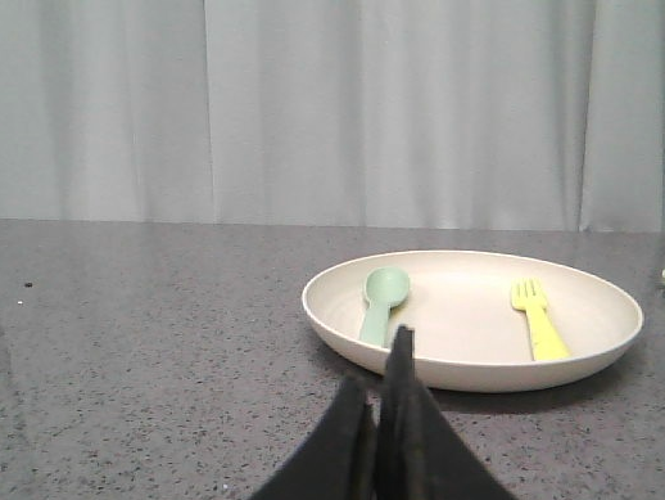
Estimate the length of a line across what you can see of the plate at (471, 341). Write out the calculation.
Actual size ≈ 20.8 cm
Edges: (310, 321), (642, 321)
Size in pixels = 642 − 310 = 332 px
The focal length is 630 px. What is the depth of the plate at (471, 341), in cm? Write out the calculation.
Depth = focal length × actual size ÷ size in pixels = 630 × 20.8 ÷ 332 = 39.5 cm
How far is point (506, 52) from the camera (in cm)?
71.8
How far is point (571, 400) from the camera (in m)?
0.36
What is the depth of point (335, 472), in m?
0.08
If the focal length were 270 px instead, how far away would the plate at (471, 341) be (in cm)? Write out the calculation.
Depth = focal length × actual size ÷ size in pixels = 270 × 20.8 ÷ 332 = 16.9 cm
